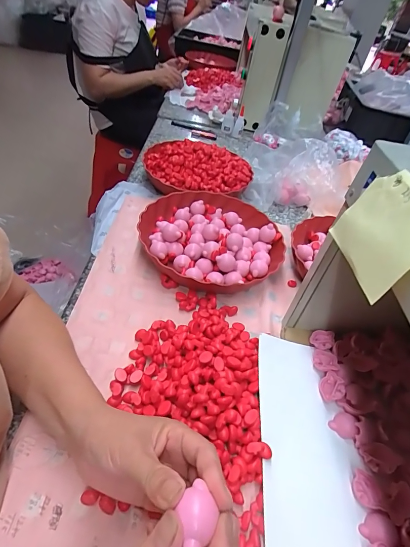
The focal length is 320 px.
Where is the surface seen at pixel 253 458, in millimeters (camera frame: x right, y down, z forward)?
(49, 184, 318)

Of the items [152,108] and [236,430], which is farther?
[152,108]

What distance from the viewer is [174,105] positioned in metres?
1.13

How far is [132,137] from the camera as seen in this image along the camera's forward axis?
1.37 meters

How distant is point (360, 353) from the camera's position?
415 millimetres

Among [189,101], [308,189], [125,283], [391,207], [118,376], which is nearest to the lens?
[391,207]

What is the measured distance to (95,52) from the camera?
1155mm

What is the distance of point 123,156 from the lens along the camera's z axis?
1490 mm

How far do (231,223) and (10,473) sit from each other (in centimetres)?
48.8

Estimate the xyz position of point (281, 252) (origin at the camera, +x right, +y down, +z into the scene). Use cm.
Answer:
(12.9, -3.4, 53.6)

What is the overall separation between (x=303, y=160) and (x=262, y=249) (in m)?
0.26

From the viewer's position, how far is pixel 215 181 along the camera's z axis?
66.2 cm

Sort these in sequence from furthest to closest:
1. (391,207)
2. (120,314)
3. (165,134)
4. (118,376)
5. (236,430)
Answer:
(165,134), (120,314), (118,376), (236,430), (391,207)

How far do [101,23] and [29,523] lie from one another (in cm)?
140.1

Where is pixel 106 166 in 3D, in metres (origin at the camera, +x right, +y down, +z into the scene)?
(-0.488, -0.528, 1.581)

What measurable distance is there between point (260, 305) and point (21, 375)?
1.078ft

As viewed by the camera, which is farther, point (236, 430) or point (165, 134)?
point (165, 134)

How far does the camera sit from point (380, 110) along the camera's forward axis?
1.03m

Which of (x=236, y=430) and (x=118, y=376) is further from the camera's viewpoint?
(x=118, y=376)

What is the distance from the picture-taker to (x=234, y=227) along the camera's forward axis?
599 millimetres

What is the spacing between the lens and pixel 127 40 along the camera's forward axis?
4.053ft

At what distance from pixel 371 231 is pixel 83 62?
127.5 cm

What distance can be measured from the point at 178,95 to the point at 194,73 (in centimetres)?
28.5
